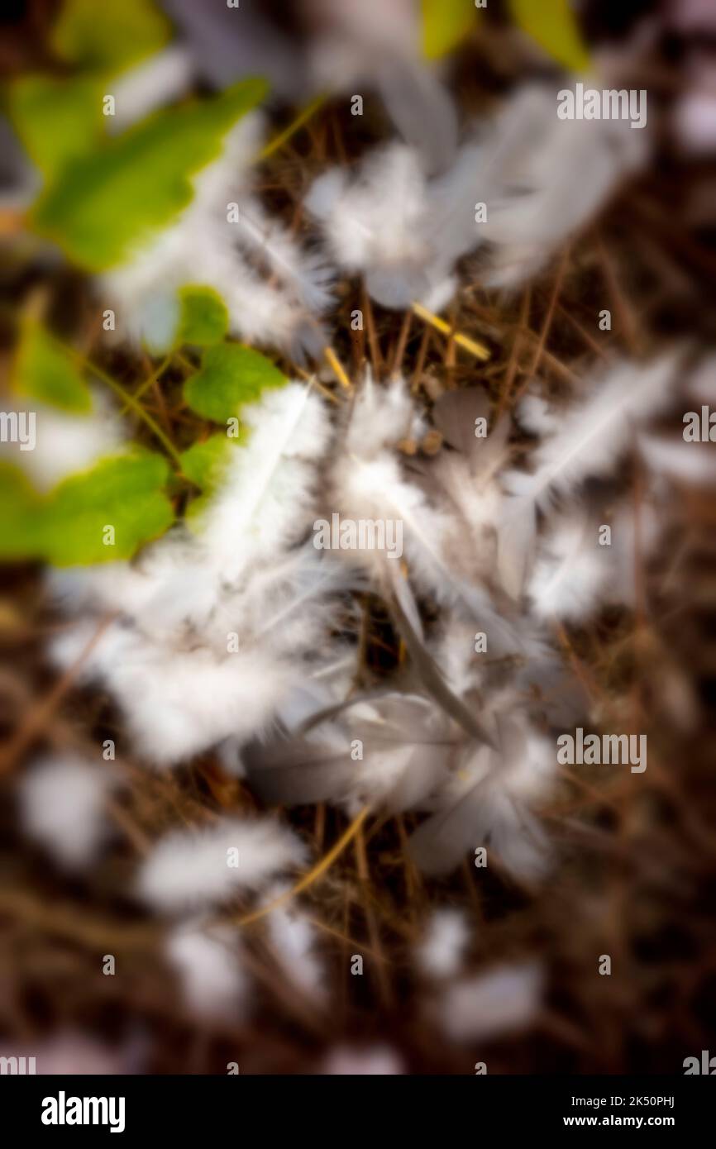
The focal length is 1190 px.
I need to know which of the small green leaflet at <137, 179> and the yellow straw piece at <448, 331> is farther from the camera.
yellow straw piece
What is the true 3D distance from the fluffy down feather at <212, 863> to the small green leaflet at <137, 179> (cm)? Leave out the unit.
15.0
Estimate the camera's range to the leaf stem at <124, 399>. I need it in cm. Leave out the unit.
27.1
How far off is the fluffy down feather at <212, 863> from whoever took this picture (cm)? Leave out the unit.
27.5
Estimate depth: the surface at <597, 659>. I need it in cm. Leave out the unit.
28.0
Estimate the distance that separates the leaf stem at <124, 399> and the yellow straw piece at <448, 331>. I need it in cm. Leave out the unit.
7.6
